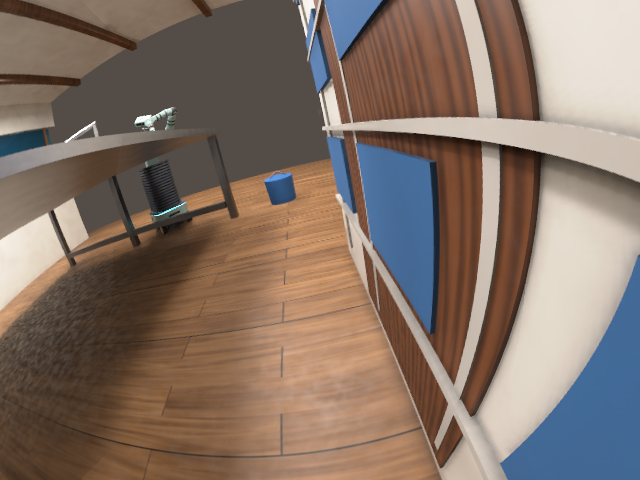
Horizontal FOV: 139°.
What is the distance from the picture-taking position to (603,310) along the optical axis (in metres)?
0.078

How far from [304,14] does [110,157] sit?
1.033m

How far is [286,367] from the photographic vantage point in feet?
2.470

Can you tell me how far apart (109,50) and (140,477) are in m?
5.213

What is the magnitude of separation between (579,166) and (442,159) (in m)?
0.148

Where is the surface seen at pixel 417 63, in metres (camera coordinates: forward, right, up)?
(0.207, 0.096, 0.174)

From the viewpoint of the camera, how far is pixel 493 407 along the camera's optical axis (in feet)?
0.641

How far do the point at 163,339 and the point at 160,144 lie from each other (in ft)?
3.517

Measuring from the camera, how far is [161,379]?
0.745 m

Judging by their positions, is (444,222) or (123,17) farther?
(123,17)

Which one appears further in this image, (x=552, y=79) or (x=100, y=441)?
(x=100, y=441)

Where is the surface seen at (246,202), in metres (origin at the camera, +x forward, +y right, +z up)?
(2.887, -0.832, 0.424)

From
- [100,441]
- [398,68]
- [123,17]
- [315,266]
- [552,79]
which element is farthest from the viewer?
[123,17]

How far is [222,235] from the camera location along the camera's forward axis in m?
2.023

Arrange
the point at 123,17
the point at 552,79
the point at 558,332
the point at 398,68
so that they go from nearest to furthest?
the point at 552,79
the point at 558,332
the point at 398,68
the point at 123,17

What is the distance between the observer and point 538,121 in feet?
0.326

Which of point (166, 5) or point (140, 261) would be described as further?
point (166, 5)

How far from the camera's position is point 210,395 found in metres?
0.677

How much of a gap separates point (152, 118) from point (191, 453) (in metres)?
2.646

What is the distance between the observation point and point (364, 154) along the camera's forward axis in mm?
500

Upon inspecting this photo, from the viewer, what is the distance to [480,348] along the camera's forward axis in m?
0.214

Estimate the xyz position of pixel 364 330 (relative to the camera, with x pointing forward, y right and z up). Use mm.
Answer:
(837, 148, -302)

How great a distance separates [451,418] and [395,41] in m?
0.497
